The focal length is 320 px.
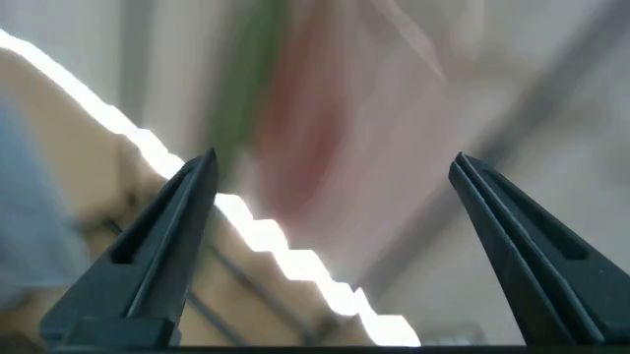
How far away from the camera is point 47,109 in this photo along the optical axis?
109.1 cm

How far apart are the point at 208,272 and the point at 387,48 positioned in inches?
29.39

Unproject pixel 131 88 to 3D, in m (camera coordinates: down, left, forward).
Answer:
(-0.293, 0.602, 1.046)

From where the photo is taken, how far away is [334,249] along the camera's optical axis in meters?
1.074

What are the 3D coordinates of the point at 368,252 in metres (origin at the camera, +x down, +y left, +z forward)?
(0.239, -0.177, 1.017)

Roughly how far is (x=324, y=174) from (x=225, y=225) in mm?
365

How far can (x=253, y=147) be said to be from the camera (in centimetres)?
97.6

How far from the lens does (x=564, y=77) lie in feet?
1.930

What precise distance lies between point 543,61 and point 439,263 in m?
0.603

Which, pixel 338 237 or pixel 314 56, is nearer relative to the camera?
pixel 314 56

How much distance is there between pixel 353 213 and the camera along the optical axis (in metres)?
0.965

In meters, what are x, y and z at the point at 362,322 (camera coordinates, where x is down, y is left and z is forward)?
(0.448, -0.153, 0.982)

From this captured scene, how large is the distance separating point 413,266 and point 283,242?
0.427 m

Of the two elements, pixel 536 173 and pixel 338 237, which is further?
pixel 338 237

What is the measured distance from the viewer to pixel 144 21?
0.888 metres

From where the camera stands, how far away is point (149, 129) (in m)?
1.122

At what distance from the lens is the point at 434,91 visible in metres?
0.688

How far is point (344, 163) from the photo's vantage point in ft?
2.897

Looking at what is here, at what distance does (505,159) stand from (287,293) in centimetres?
68.3

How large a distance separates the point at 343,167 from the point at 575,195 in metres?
0.540

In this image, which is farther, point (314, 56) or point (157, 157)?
point (157, 157)
